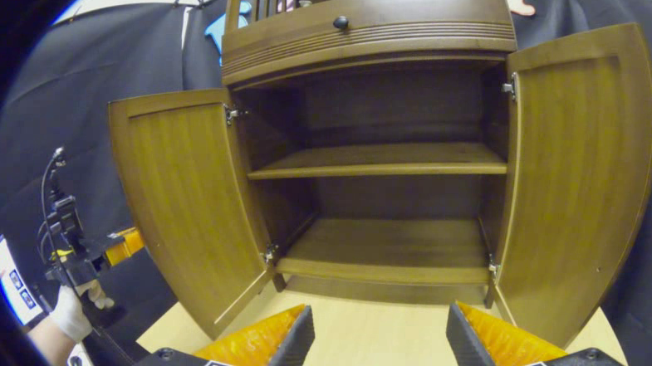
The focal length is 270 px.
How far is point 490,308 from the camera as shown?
0.453 m

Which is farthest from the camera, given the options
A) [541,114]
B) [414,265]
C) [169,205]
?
[414,265]

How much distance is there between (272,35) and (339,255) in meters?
0.571

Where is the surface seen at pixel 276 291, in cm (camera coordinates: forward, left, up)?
(67.7, 15.0, -33.8)

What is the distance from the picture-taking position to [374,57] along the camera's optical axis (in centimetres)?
37.4

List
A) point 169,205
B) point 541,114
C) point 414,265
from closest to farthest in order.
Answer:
point 541,114, point 169,205, point 414,265

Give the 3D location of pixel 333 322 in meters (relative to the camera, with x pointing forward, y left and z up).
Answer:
(0.534, -0.003, -0.363)

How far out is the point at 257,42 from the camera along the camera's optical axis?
430 millimetres

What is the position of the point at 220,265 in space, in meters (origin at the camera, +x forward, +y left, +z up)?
(0.473, 0.217, -0.175)

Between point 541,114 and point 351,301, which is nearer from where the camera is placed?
point 541,114

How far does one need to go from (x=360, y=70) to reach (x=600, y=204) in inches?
18.31

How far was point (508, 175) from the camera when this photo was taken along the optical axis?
1.168 ft

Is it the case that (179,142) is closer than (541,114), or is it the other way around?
(541,114)

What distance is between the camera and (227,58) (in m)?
0.458

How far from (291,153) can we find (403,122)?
30.8 cm

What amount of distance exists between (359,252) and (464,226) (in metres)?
0.313

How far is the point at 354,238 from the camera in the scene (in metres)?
0.694

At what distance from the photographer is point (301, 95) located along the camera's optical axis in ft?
2.357

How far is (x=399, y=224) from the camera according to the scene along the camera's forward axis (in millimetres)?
726

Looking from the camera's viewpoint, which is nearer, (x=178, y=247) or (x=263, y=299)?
(x=178, y=247)

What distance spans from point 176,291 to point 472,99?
0.801 m

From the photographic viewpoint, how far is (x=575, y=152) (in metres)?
0.176

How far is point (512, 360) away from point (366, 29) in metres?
0.474
